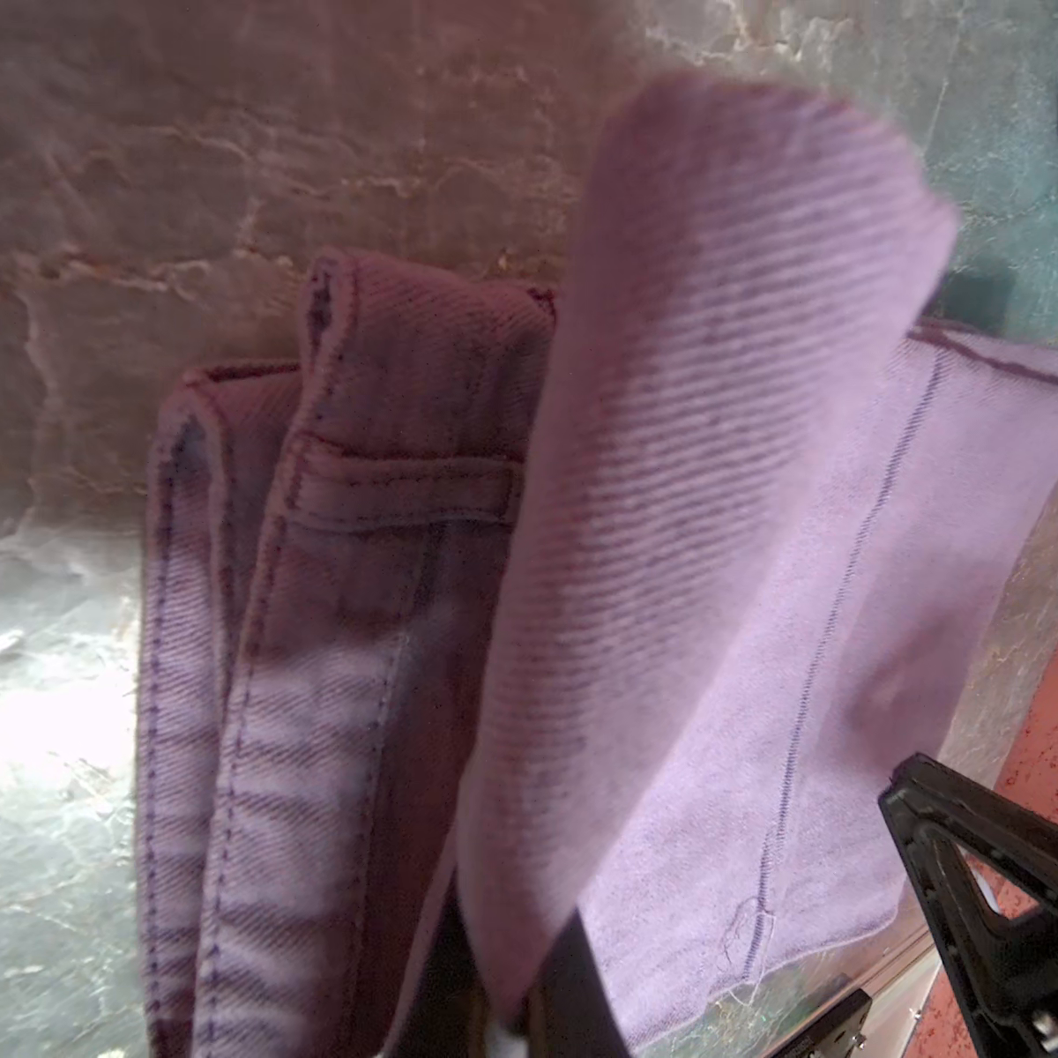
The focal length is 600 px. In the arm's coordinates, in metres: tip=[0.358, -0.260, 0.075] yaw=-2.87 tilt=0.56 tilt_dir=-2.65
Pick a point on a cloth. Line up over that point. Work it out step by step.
Cloth: at (314, 736)
Going straight down, the gripper lands at: (362, 669)
Error right in the image ≈ -0.020 m
Error up in the image ≈ 0.012 m (as if seen from straight overhead; perspective puts the point's pixel below the landing spot)
Image right, in the arm's axes = (cos(yaw), sin(yaw)) = (cos(-2.87), sin(-2.87)) = (-0.963, -0.268)
Image up, in the arm's axes = (-sin(yaw), cos(yaw)) = (0.268, -0.963)
Move = error right × image right + error up × image up = -0.020 × (-0.963, -0.268) + 0.012 × (0.268, -0.963) = (0.022, -0.006) m
Goal = tip + move = (0.358, -0.260) + (0.022, -0.006) = (0.380, -0.266) m
Distance to move = √(0.022² + (-0.006)²) = 0.023 m
Lined up already (within 0.02 m)? 0.023 ≥ 0.02, so no
